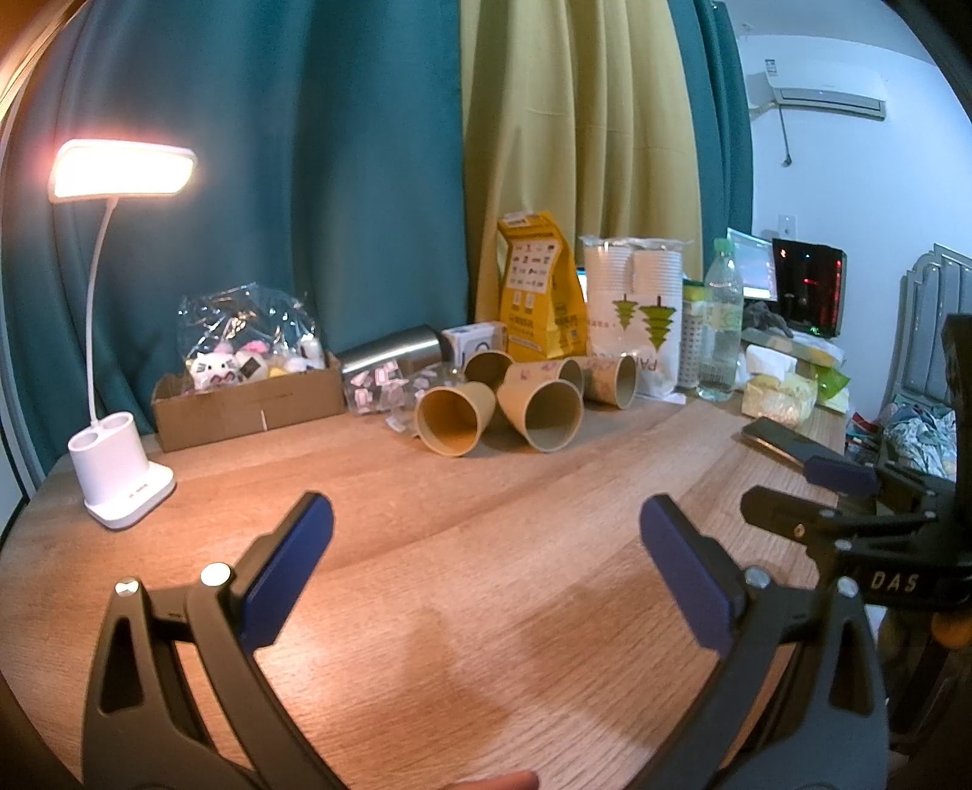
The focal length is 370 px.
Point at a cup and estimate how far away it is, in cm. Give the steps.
Position in the image: (454, 415)
Endpoints: (422, 396), (483, 431)
Span in the image = √((483 - 422)² + (431 - 396)²) = 70 px
Physical span ≈ 7.6 cm
Depth = focal length × physical span / span in the image = 370 × 7.6 / 70 = 40.2 cm
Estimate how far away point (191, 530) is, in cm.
22.4
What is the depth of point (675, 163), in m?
0.729
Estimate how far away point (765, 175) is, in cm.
146.9
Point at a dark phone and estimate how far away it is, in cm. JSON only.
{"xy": [767, 434], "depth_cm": 34.5}
